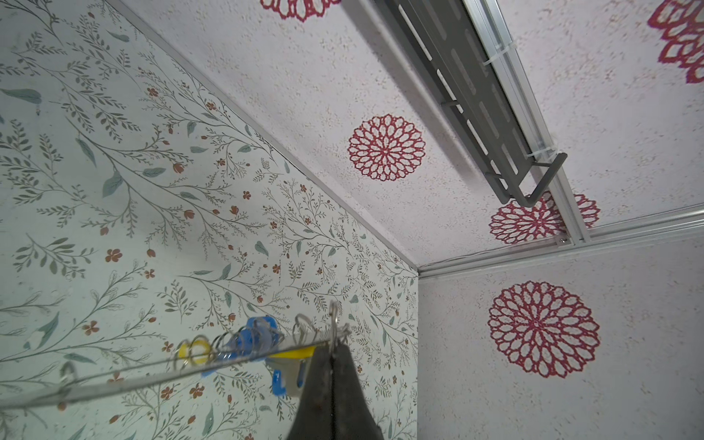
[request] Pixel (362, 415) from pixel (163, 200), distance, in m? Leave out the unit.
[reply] 0.411
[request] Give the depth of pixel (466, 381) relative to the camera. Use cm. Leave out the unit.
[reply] 63.1
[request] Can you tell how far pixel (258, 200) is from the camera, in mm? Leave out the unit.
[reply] 484
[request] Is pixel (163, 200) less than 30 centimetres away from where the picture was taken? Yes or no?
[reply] no
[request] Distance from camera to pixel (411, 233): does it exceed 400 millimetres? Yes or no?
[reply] yes
